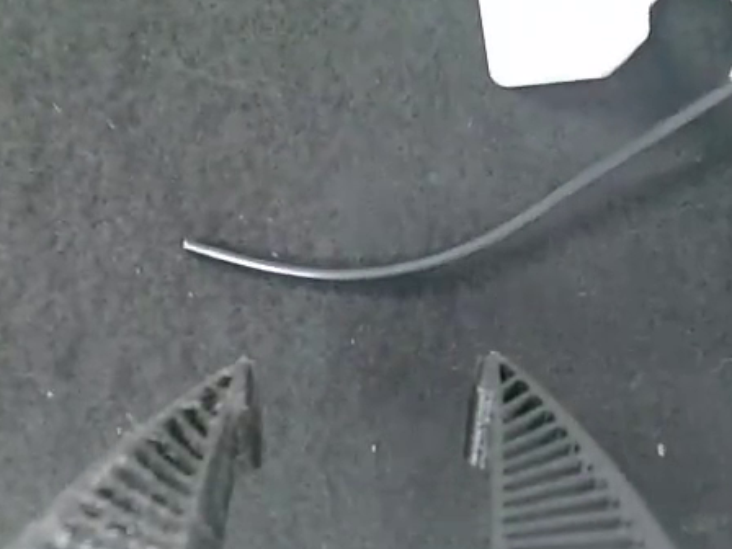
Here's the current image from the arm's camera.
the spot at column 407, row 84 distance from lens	17cm.
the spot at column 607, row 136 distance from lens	17cm.
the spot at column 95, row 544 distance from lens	9cm.
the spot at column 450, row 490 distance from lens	16cm.
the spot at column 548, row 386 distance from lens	16cm.
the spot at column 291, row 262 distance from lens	17cm.
